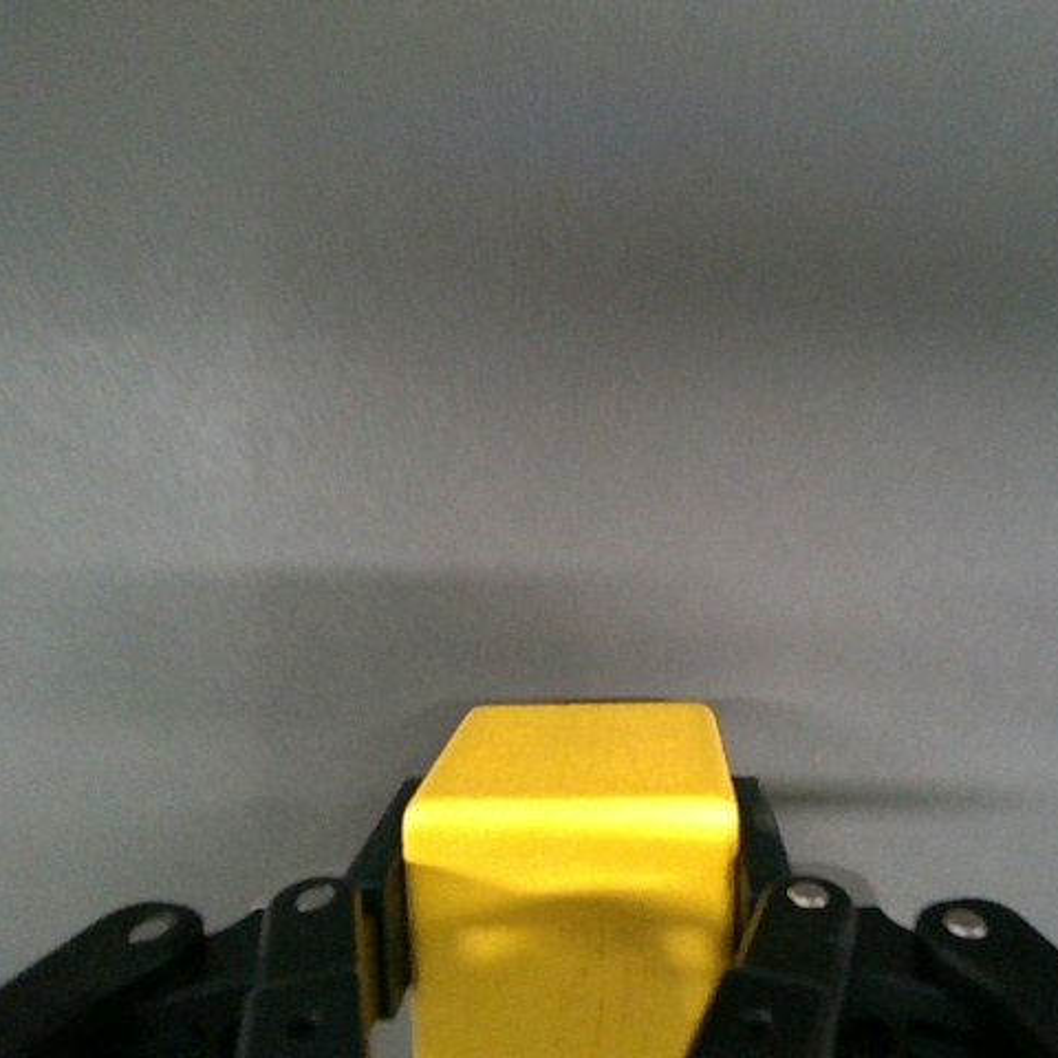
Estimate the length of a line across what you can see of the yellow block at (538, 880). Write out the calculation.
Real span: about 4.8 cm
Edges: (408, 880), (732, 880)
Span in pixels = 732 - 408 = 324 px
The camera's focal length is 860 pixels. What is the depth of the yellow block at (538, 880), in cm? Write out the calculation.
Depth = focal length * real span / span in pixels = 860 * 4.8 / 324 = 12.7 cm
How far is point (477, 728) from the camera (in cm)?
16.2
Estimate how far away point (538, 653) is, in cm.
19.2
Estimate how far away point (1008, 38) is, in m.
0.18
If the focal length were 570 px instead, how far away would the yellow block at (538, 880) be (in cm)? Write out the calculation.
Depth = focal length * real span / span in pixels = 570 * 4.8 / 324 = 8.4 cm
